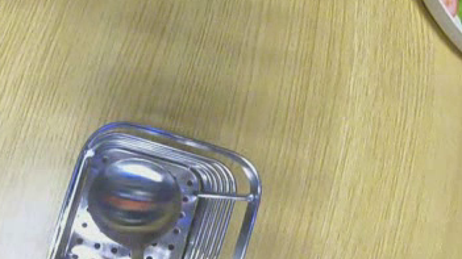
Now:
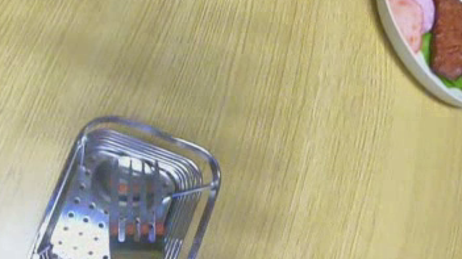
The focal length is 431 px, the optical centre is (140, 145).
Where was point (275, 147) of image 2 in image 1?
[311, 131]
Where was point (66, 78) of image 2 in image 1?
[68, 65]
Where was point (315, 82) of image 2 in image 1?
[349, 54]
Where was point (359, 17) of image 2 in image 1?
out of view
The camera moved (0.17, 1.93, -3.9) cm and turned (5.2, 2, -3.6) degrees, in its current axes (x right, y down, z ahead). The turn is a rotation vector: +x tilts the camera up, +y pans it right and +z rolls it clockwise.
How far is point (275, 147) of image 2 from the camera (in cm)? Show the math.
In image 1: (311, 131)
Lens distortion: too large to triangulate
Estimated depth ≈ 31.7 cm
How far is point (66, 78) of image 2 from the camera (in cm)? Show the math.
In image 1: (68, 65)
Lens distortion: too large to triangulate
Estimated depth ≈ 30.9 cm
